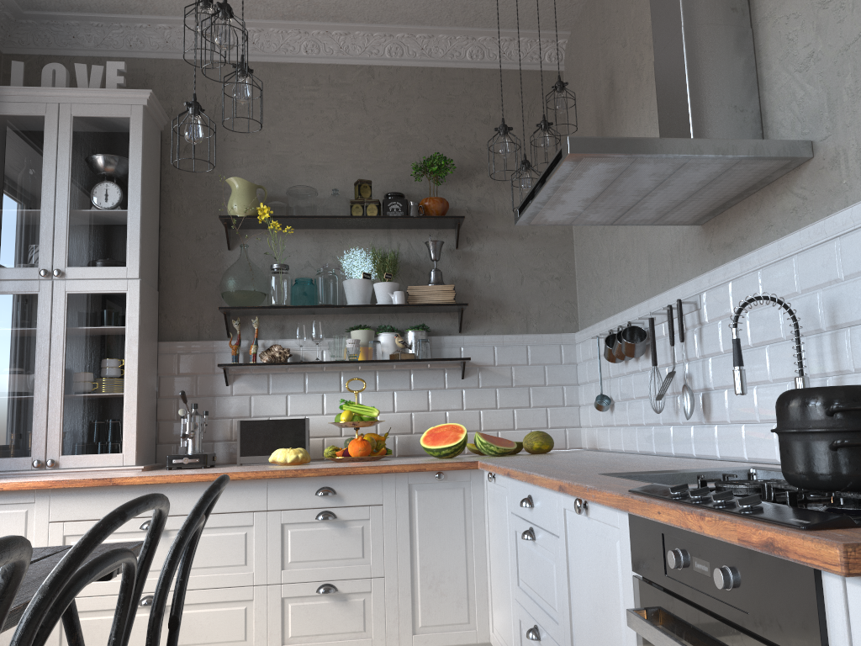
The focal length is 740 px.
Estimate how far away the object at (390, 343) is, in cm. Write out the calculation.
Edge pixels: (388, 324), (388, 359)
Real span ~ 19.0 cm
Span in the image = 359 - 324 = 35 px
Distance = focal length * real span / span in the image = 740 * 19.0 / 35 = 401.7 cm
